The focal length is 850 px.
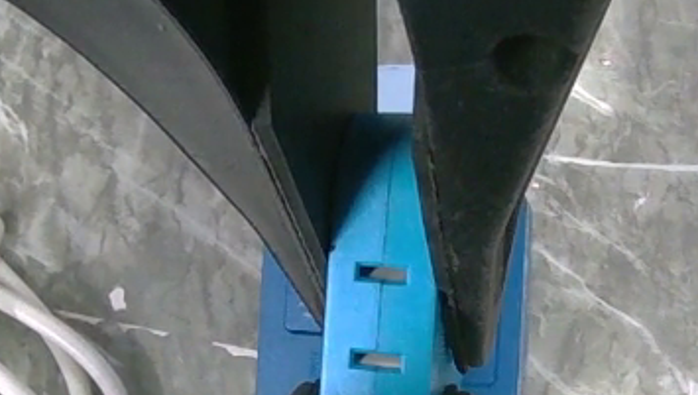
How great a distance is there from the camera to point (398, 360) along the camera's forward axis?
12.5 centimetres

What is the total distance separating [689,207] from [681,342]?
0.139ft

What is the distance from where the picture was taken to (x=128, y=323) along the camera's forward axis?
0.964 feet

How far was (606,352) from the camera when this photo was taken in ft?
0.838

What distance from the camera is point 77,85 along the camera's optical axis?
313 mm

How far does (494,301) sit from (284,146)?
0.043 meters

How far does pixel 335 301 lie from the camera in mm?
126

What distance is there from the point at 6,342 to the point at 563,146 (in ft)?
0.661

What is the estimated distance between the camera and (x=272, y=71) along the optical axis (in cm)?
10.3

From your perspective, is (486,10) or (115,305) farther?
(115,305)

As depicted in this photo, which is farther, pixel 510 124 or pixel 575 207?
pixel 575 207

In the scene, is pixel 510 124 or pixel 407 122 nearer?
pixel 510 124

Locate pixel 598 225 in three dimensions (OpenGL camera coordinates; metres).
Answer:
(0.079, -0.009, -0.263)

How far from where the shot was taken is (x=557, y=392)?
0.257 meters

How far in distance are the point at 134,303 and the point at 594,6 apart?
0.246 metres

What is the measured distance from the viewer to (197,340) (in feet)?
0.942

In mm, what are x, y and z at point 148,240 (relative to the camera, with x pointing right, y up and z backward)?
(-67, -16, -297)

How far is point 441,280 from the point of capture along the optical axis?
0.397 feet

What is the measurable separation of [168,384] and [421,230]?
0.609 feet

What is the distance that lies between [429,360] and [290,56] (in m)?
0.047

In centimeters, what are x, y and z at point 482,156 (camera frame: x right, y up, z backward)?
(1.5, 0.4, -9.5)

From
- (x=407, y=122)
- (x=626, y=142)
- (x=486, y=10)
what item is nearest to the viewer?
(x=486, y=10)

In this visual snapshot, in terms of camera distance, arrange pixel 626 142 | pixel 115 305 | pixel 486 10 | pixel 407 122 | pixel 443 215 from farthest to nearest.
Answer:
1. pixel 115 305
2. pixel 626 142
3. pixel 407 122
4. pixel 443 215
5. pixel 486 10
